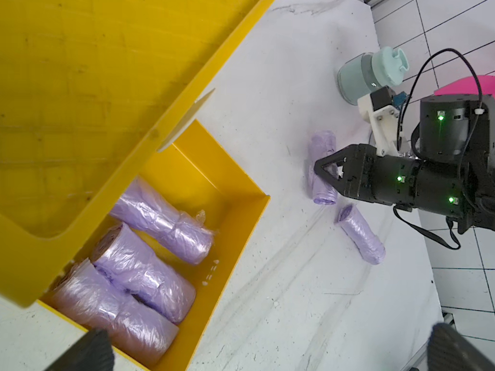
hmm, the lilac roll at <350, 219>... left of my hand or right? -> Right, I think.
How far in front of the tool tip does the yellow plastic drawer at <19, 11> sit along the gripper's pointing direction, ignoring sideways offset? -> Roughly 47 millimetres.
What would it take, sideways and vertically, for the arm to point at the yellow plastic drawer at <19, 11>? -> I'd say 75 millimetres to the left and 79 millimetres up.
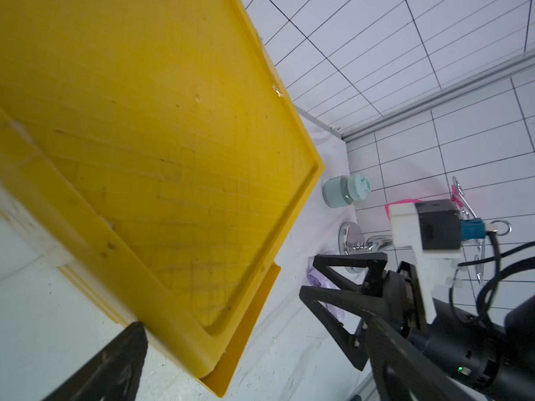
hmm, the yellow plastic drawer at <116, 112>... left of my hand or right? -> Left, I think.
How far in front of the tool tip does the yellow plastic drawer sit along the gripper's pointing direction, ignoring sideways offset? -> Roughly 47 millimetres.
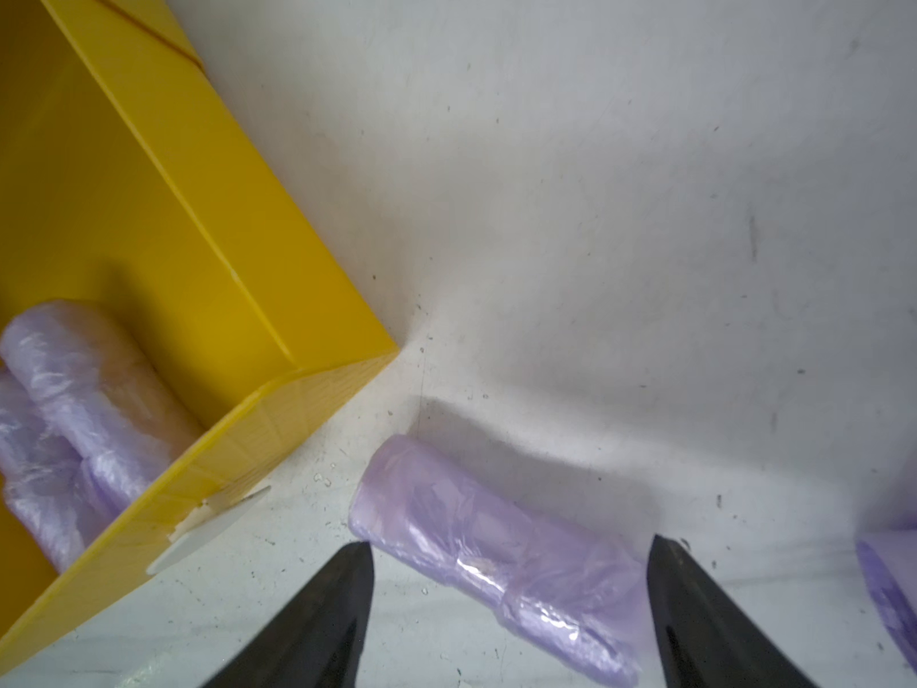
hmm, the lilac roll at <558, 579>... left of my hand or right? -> Right, I think.
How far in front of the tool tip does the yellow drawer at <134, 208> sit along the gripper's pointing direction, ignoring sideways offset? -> Roughly 122 millimetres.
